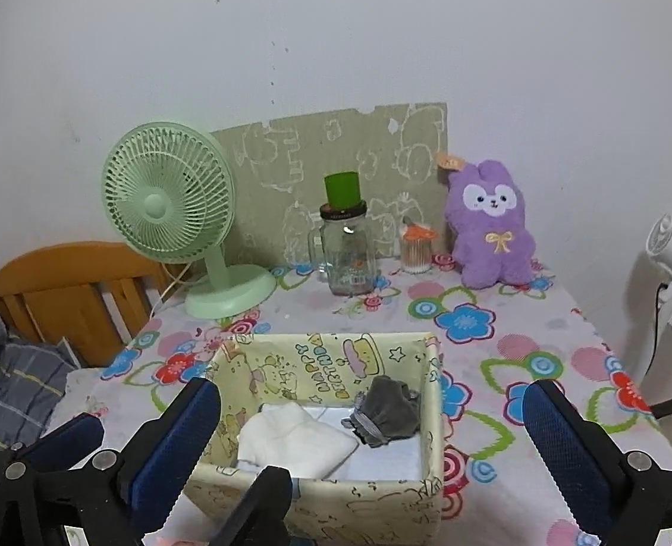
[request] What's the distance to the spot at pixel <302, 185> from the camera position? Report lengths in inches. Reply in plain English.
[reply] From where the picture was taken, the spot at pixel <302, 185> is about 26 in away.
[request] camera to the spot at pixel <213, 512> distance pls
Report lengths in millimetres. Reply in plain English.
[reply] The z-distance from the camera to the spot at pixel <213, 512> is 231 mm.
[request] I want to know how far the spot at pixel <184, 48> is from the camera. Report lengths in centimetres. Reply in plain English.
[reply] The z-distance from the camera to the spot at pixel <184, 48> is 56 cm.
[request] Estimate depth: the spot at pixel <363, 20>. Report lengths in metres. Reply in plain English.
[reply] From the viewpoint of this photo, the spot at pixel <363, 20> is 0.51 m away.
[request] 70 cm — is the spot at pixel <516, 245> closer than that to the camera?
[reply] yes
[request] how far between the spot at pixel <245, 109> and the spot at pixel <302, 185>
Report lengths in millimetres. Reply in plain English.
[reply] In the real scene, the spot at pixel <245, 109> and the spot at pixel <302, 185> are separated by 179 mm, point to point.
